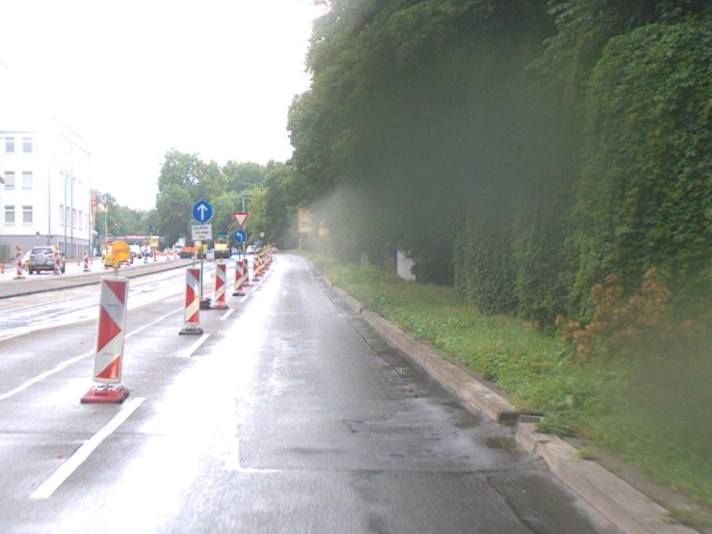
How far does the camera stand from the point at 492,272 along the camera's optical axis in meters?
29.5

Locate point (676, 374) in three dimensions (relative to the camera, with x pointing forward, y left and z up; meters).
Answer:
(14.84, -3.45, -1.10)

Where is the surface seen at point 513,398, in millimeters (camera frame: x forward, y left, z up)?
(13290, -1516, -1212)

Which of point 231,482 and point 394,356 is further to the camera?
point 394,356

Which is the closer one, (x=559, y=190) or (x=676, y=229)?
(x=676, y=229)

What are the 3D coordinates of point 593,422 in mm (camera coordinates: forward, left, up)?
(11160, -1927, -1202)

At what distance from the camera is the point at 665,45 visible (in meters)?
18.2

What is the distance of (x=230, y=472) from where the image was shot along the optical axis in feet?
31.6

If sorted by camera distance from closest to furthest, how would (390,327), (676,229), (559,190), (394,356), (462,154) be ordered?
1. (676,229)
2. (394,356)
3. (559,190)
4. (390,327)
5. (462,154)

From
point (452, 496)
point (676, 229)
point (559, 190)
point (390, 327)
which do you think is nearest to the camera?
point (452, 496)

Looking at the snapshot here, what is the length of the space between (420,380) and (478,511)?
8670mm

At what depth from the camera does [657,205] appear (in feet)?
59.0

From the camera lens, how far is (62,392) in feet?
49.2

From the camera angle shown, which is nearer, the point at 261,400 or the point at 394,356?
the point at 261,400

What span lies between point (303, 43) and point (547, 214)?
79.9 ft

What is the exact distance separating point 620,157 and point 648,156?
0.41 meters

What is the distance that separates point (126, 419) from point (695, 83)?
912cm

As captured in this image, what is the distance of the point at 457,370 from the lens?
55.6 feet

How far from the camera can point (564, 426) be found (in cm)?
1106

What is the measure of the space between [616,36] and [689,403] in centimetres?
957

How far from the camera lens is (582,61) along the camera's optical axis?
20961 mm

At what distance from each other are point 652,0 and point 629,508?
12.9m

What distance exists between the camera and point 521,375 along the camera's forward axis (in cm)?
1472
